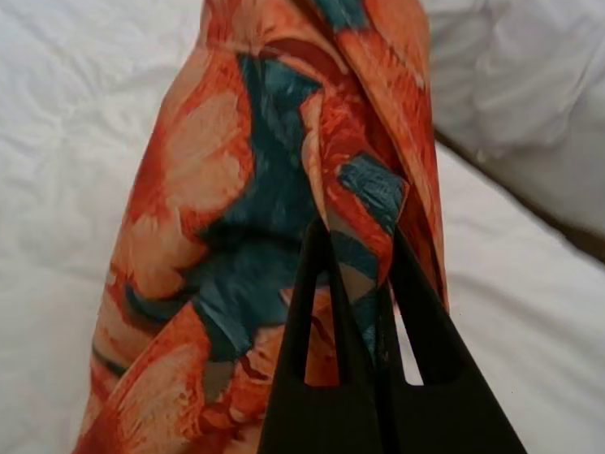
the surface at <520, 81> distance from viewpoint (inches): 39.9
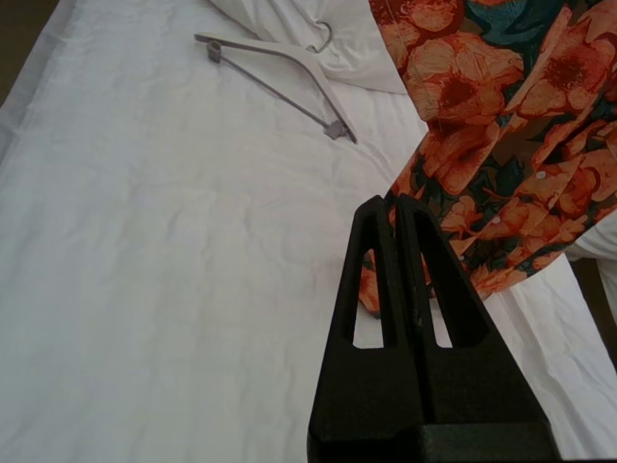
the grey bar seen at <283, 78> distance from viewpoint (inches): 43.4
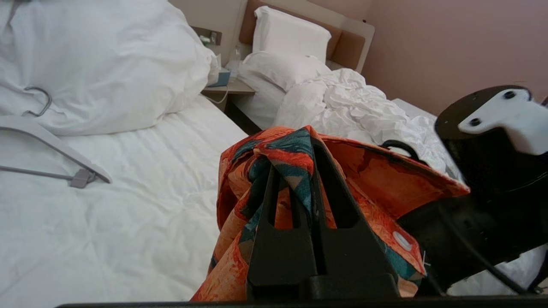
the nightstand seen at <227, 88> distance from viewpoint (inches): 67.2
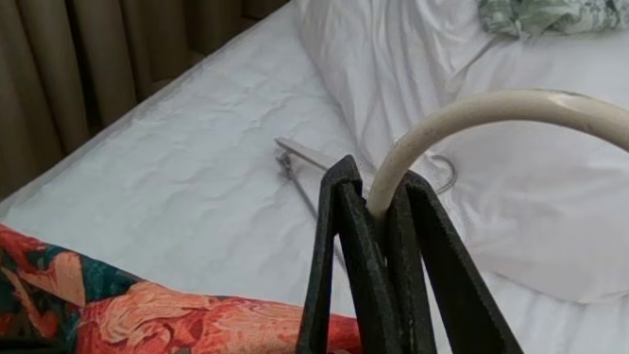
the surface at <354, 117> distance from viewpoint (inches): 43.5
